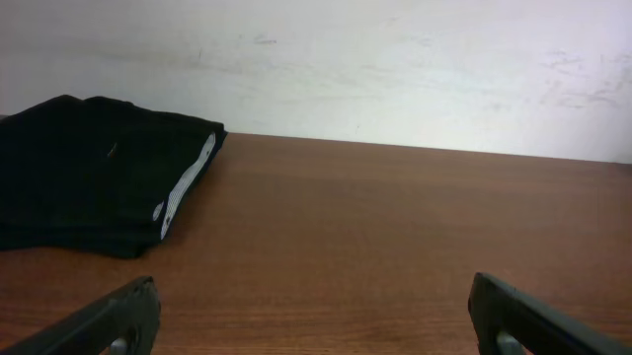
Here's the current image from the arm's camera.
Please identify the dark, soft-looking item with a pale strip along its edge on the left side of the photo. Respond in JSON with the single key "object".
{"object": "black cloth"}
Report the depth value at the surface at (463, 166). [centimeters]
60.0 centimetres
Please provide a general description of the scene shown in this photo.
A piece of black cloth with a pale strip along its edge lies at the left on a brown, wood-like surface that is otherwise largely clear. A white wall stands behind the surface, and the dark fingers of a gripper are visible at the lower corners.
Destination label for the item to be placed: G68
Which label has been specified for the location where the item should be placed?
The specified destination label is G68.
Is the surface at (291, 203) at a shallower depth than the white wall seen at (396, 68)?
yes
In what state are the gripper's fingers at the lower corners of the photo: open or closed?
Open, spread apart
